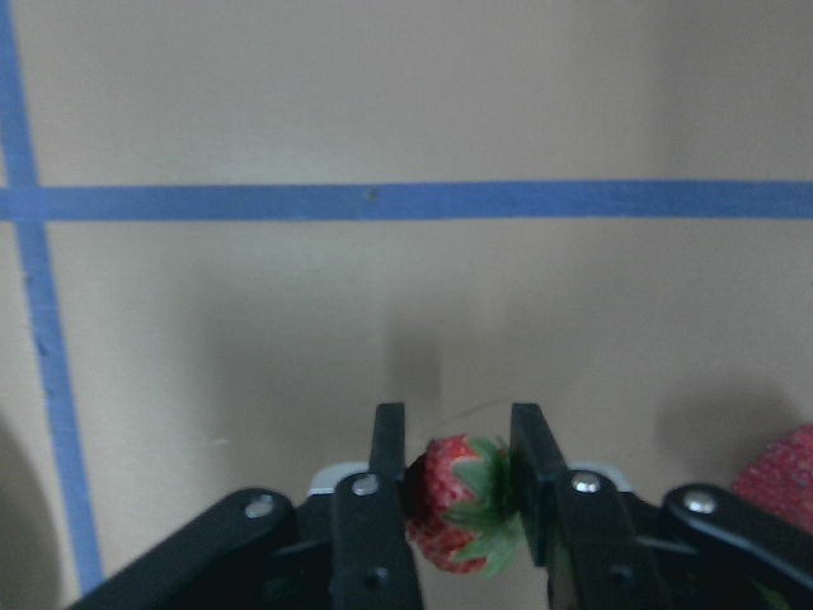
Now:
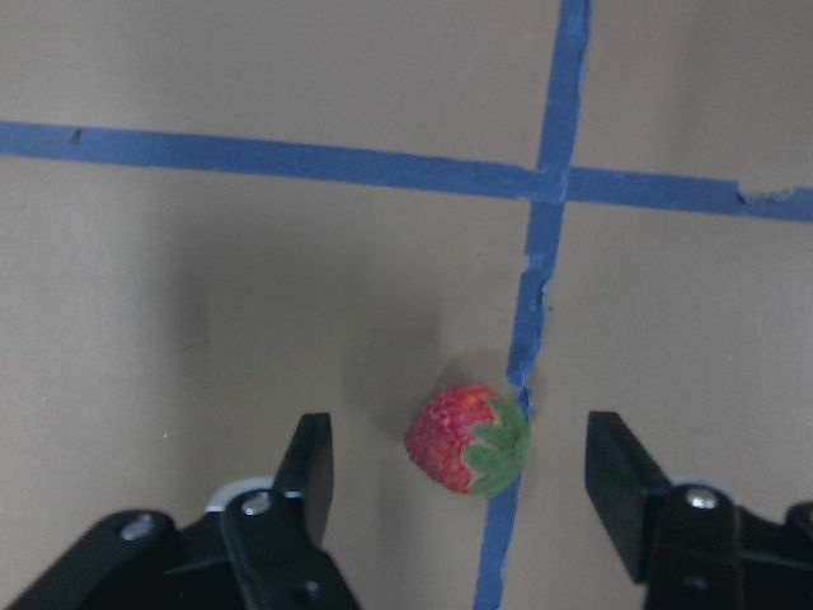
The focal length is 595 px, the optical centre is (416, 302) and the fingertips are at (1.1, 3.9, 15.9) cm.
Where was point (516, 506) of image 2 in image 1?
out of view
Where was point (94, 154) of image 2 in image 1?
[391, 211]
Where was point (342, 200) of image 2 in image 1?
[658, 236]
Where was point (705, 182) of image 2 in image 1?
out of view
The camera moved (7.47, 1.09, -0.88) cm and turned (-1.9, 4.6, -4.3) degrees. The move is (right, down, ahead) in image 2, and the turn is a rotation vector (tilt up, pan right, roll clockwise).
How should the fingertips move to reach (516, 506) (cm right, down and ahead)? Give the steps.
Match in image 1: out of view, so can't triangulate
Depth: about 19.7 cm
Right of the camera = (x - centre x) * depth / focal length = (516 - 416) * 19.7 / 595 = 3.3 cm
Down from the camera = (y - centre y) * depth / focal length = (506 - 302) * 19.7 / 595 = 6.8 cm
Offset = (right, down, depth) - fingertips = (3.3, 6.8, 19.7) - (1.1, 3.9, 15.9) = (2.2, 2.9, 3.8) cm
Would the fingertips close on that exact spot? no
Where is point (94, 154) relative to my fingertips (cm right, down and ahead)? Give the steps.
Match in image 1: (391, 211)
Lens distortion: small
Without the rotation = (391, 211) rotated by (1.9, -4.6, 4.3) degrees = (350, 187)
Parallax in x = 350 - 94 = 256 px
Pixels from centre = 350 - 416 = -66 px
Depth = (focal length * move right - pixels from centre * move ahead) / parallax = (595 * 7.47 - (-66) * (-0.88)) / 256 = (4444.65 - 58.08) / 256 = 4386.57 / 256 = 17.1 cm
Right of the camera = (x - centre x) * depth / focal length = (94 - 416) * 17.1 / 595 = -9.3 cm
Down from the camera = (y - centre y) * depth / focal length = (154 - 302) * 17.1 / 595 = -4.3 cm
Offset = (right, down, depth) - fingertips = (-9.3, -4.3, 17.1) - (1.1, 3.9, 15.9) = (-10.4, -8.2, 1.2) cm
Would the fingertips close on that exact spot? no
